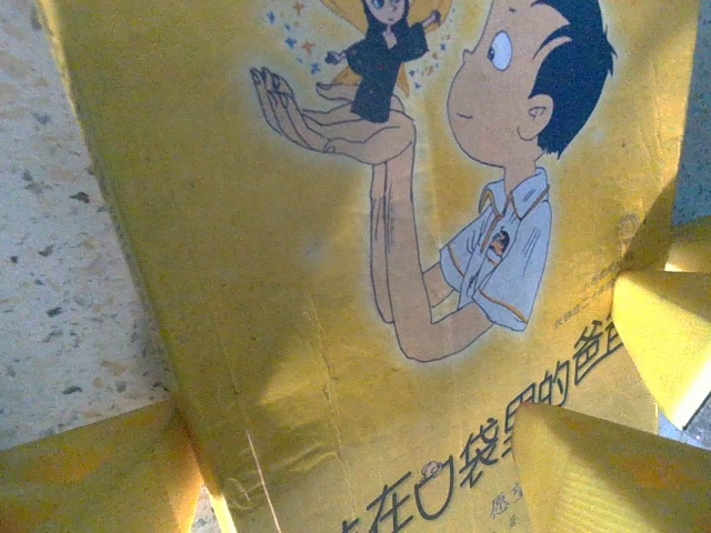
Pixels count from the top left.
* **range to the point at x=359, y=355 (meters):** 0.09
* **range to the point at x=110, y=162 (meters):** 0.06
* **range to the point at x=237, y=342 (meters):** 0.08
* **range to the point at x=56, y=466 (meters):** 0.07
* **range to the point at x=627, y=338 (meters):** 0.13
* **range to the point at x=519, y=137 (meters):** 0.10
